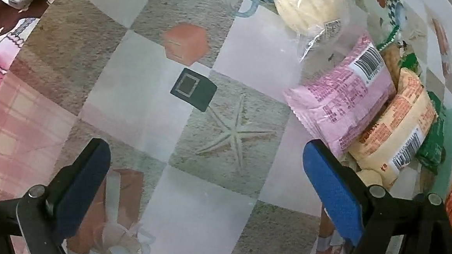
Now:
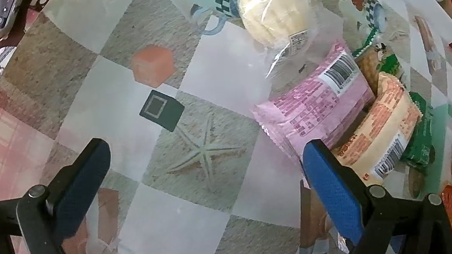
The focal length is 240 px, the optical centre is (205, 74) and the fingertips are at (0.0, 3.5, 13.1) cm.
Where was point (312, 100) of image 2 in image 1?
[343, 88]
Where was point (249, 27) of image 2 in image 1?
[283, 12]
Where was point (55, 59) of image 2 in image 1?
[82, 31]
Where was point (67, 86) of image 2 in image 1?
[94, 60]
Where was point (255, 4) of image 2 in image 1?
out of view
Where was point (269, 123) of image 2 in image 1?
[302, 108]
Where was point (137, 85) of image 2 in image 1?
[169, 62]
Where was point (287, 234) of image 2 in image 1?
[308, 223]
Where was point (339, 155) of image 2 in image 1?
[360, 143]
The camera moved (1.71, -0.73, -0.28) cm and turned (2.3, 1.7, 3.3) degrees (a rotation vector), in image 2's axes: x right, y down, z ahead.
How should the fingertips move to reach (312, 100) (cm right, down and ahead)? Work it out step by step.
In image 1: (343, 88)
Lens distortion: too large to triangulate
Estimated depth ≈ 13.7 cm
Right of the camera ≈ 6.6 cm
Down from the camera ≈ 1.6 cm
From the fingertips = (right, down, depth) − fingertips = (6.6, 1.6, 13.7) − (0.0, 3.5, 13.1) = (6.6, -1.9, 0.6) cm
If I closed now, would that point be between the fingertips? no
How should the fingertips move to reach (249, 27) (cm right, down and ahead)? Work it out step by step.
In image 1: (283, 12)
Lens distortion: too large to triangulate
Estimated depth ≈ 17.2 cm
Right of the camera ≈ 3.3 cm
Down from the camera ≈ -3.4 cm
From the fingertips = (right, down, depth) − fingertips = (3.3, -3.4, 17.2) − (0.0, 3.5, 13.1) = (3.3, -6.9, 4.1) cm
If I closed now, would that point be between the fingertips? no
